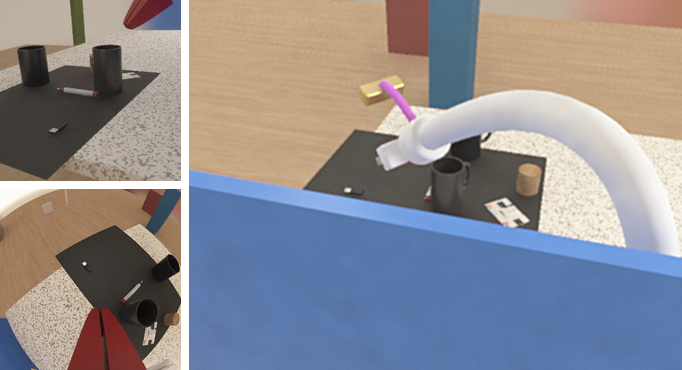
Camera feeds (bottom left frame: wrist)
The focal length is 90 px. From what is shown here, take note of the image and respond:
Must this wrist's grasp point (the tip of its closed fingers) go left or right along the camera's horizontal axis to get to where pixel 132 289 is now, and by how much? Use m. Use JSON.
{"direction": "right", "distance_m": 0.127}

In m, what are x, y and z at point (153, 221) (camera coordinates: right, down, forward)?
(1.311, -1.217, 1.332)

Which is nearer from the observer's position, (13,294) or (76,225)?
(13,294)

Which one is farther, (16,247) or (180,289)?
(16,247)

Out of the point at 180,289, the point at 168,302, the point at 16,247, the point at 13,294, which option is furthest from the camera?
the point at 16,247

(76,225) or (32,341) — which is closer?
(32,341)

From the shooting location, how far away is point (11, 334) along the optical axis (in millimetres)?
249

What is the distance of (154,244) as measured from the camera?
0.38m

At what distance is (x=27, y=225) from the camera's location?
1.50 meters

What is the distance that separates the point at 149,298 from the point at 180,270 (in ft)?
1.39

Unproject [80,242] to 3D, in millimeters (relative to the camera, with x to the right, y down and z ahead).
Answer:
(-43, -149, 352)

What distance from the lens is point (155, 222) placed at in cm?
130.8

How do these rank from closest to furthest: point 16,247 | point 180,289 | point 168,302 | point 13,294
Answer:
point 168,302, point 180,289, point 13,294, point 16,247

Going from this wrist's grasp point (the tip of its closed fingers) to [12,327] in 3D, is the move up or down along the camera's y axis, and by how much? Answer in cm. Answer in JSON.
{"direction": "down", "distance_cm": 13.9}

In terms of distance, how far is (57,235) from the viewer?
1.37 metres

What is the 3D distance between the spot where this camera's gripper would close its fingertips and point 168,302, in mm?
361

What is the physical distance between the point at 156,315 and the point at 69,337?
246mm

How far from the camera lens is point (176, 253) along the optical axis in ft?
4.70

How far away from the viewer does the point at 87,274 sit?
0.30 meters

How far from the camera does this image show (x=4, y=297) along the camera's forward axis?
961mm

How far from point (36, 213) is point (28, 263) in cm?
161.4

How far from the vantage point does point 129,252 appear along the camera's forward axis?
34.7cm

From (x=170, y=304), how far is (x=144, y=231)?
40.2 centimetres

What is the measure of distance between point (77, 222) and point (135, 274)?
1.65m

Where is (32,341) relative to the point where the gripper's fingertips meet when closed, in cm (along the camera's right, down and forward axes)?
(-20.4, 16.6, 10.1)

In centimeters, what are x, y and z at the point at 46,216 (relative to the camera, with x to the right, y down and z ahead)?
(-101.5, -144.6, 160.5)

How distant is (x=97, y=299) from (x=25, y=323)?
263 millimetres
